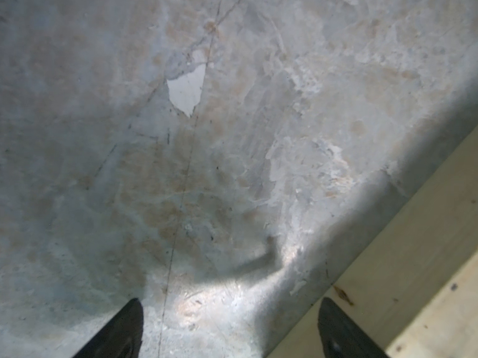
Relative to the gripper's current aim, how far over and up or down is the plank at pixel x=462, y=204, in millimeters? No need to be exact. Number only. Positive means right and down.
+110, -37
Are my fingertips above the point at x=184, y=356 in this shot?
yes
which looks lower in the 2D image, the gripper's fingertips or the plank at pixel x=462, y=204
the gripper's fingertips
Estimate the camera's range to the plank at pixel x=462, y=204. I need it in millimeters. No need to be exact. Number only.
99
